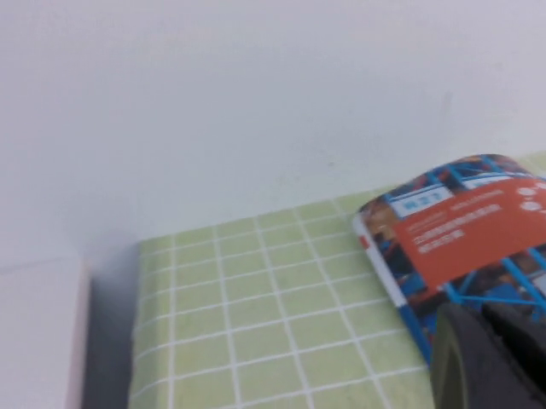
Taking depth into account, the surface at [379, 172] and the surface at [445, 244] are 18.3 cm apart.
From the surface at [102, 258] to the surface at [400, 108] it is 36.5 cm.
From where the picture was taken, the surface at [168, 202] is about 55.2 cm away.
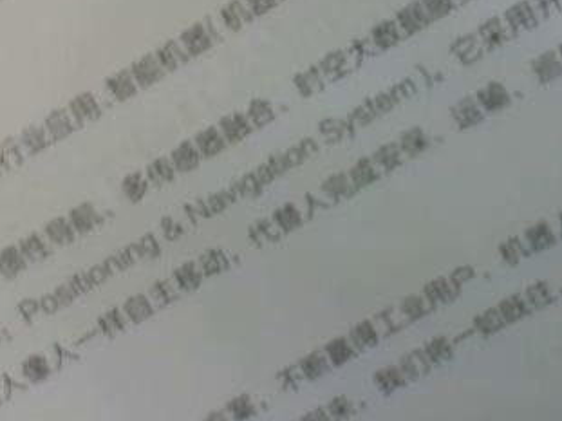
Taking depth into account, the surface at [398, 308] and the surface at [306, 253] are 1.1 cm apart.
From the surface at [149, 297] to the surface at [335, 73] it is 2.9 cm.
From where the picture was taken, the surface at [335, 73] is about 10.5 cm away.
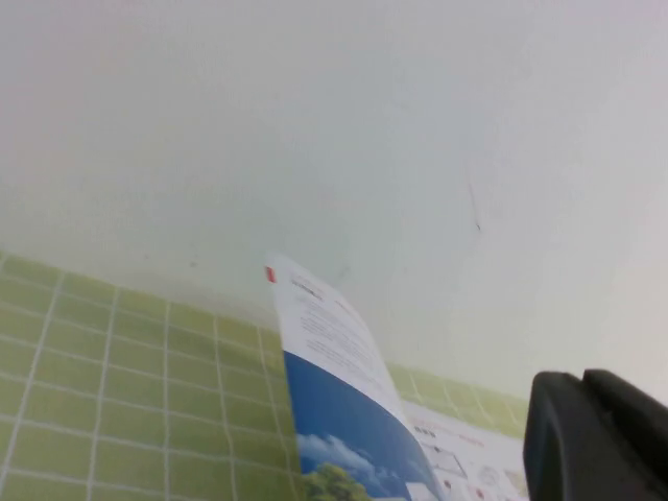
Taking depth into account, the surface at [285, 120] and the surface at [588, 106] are 28.1 cm apart.
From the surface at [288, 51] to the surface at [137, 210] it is 18.3 cm.
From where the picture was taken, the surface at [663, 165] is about 64.7 cm away.
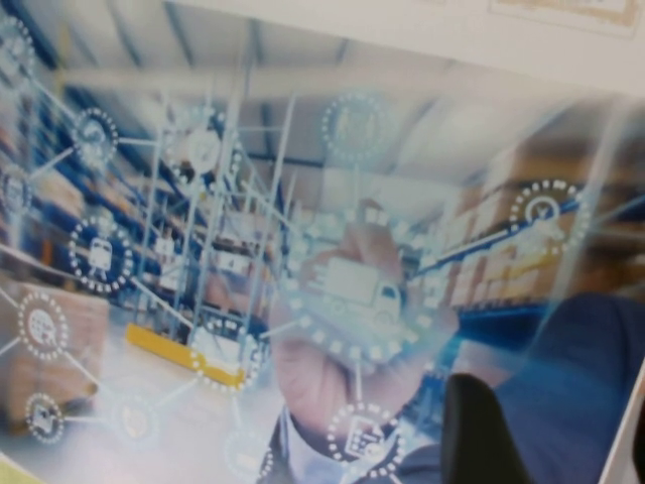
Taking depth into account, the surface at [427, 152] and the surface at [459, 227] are 1.7 cm apart.
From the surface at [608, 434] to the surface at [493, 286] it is 3.8 cm.
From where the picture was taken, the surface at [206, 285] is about 15.4 cm away.
